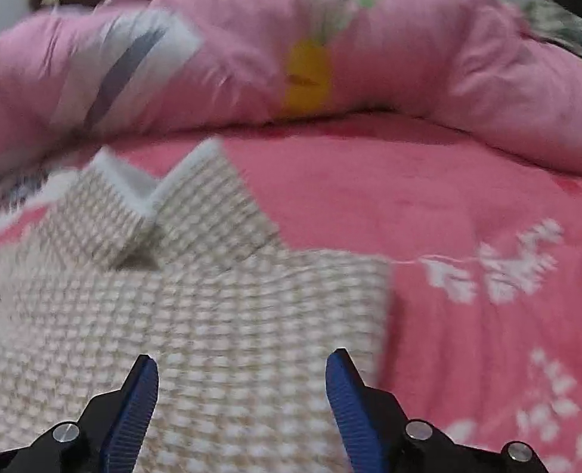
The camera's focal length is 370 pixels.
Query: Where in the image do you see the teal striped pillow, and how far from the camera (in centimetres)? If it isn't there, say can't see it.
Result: can't see it
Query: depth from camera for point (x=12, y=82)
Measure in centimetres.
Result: The estimated depth of point (x=12, y=82) from the camera is 42.2 cm.
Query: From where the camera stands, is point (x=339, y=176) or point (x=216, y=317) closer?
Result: Of point (x=339, y=176) and point (x=216, y=317), the lower depth value goes to point (x=216, y=317).
